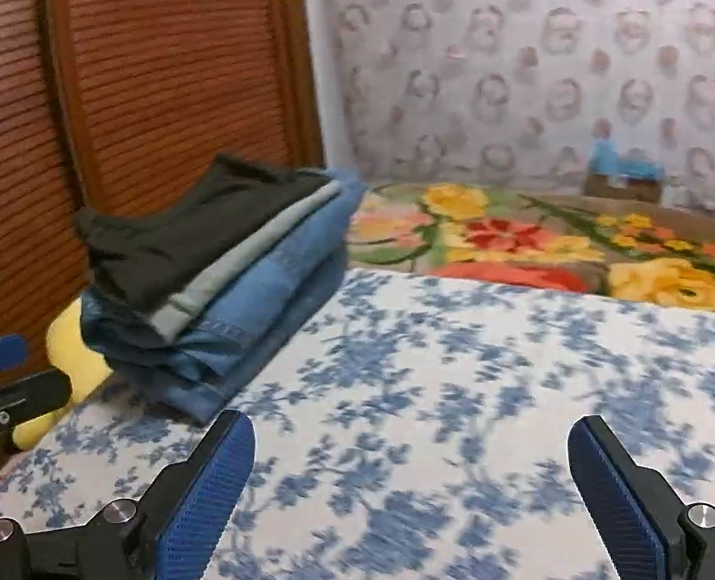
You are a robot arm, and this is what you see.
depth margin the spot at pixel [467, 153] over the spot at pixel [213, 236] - 1717 millimeters.
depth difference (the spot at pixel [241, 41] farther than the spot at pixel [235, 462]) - 976 millimeters.
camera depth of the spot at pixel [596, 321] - 387 millimeters.
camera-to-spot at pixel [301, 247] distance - 417 millimeters.
